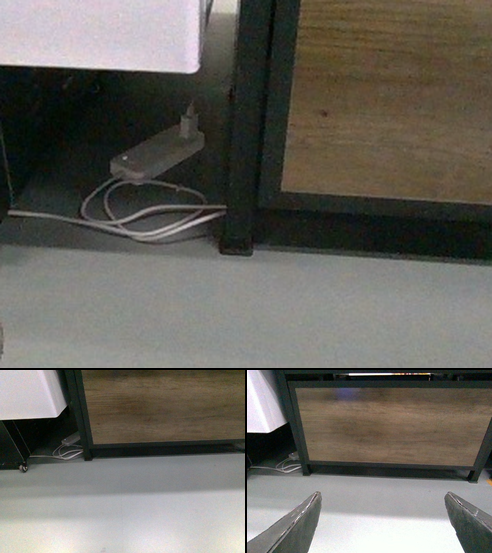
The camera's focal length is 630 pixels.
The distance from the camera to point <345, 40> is 87.7 cm.
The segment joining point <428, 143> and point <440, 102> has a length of 6.5 cm.
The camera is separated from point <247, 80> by 88.1 cm.
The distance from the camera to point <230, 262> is 99.5 cm.
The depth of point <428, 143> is 95.7 cm.
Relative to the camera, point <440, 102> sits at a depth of 92.4 cm.
